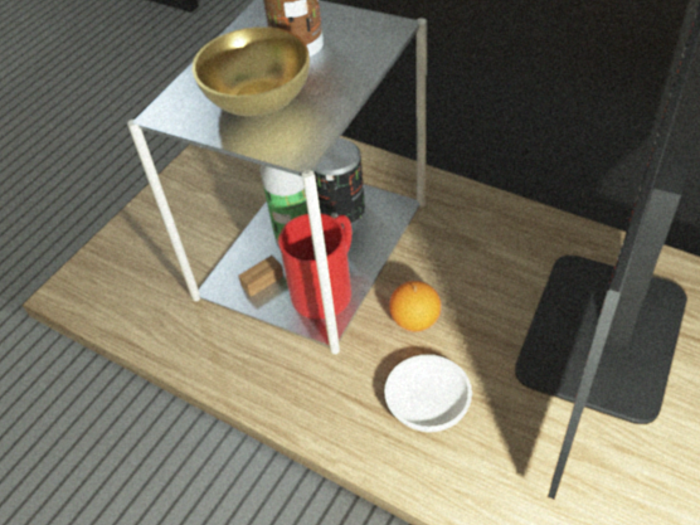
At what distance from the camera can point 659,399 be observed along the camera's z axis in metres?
0.889

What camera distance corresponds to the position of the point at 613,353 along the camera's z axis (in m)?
0.933

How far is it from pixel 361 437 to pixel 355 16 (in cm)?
49.6

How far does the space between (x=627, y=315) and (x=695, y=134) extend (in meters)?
0.381

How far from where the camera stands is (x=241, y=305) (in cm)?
102.6

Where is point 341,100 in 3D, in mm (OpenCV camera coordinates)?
(-9, -172, 818)

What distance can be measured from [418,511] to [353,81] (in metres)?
0.472

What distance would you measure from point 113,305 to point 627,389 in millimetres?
669

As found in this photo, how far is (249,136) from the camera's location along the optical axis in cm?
79.0

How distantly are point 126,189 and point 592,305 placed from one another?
149.6cm

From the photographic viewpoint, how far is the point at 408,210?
1.118m

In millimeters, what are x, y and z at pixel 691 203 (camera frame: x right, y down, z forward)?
(527, -91, 1193)

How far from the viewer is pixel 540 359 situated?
0.935 m

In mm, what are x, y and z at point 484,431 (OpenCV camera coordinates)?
(154, 195, 889)

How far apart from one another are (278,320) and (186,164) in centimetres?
36.3

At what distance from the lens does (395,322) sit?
97.5 cm

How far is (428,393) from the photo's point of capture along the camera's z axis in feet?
3.025

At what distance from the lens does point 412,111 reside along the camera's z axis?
1371mm
